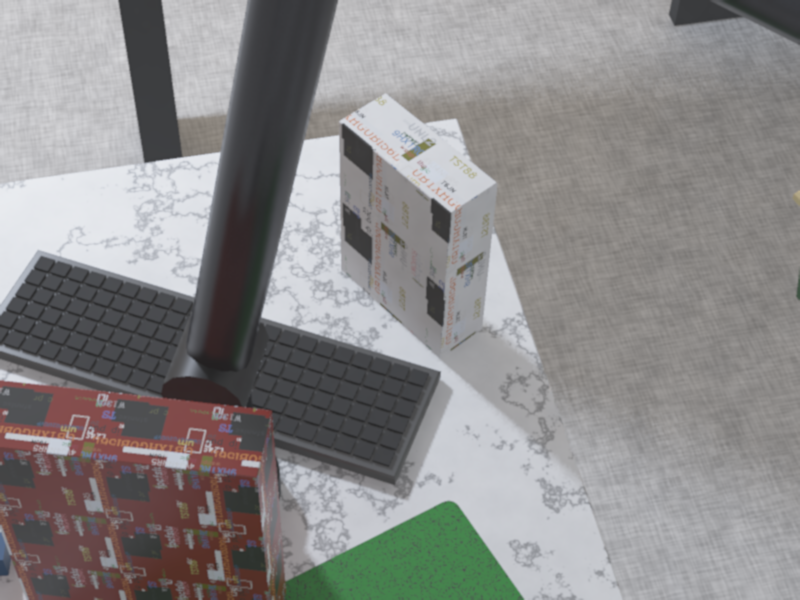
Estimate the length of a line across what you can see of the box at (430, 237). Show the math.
Real size ≈ 18.8 cm
Edges: (339, 154), (486, 287)
Size in pixels = sqrt((486 - 339)^2 + (287 - 154)^2) = 198 px
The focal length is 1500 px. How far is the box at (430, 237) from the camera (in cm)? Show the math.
Depth = focal length * real size / size in pixels = 1500 * 18.8 / 198 = 142.4 cm
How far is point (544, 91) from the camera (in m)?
2.834
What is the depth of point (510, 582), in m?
1.311
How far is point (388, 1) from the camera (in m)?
2.987
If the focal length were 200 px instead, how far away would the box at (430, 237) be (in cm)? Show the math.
Depth = focal length * real size / size in pixels = 200 * 18.8 / 198 = 19.0 cm
